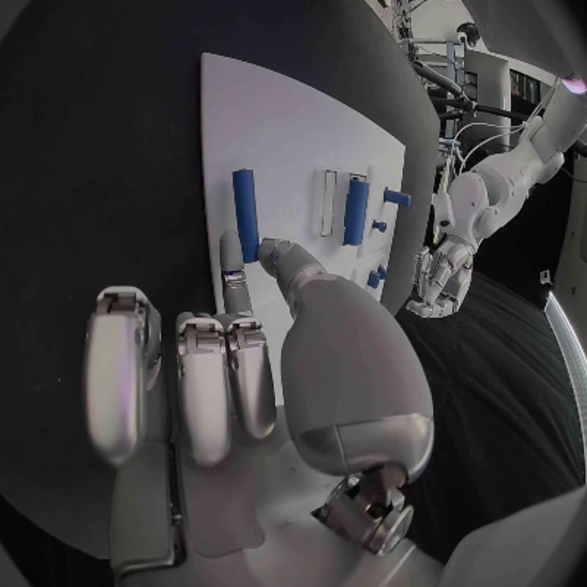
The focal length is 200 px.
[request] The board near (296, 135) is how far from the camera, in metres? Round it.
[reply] 0.16
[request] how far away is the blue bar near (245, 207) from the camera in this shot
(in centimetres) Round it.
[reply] 13
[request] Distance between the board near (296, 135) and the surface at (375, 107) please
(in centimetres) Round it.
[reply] 17
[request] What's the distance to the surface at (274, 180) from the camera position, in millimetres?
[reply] 156
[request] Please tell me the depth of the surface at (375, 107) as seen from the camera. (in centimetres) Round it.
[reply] 23
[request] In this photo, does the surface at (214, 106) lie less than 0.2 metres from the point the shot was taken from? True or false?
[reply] true
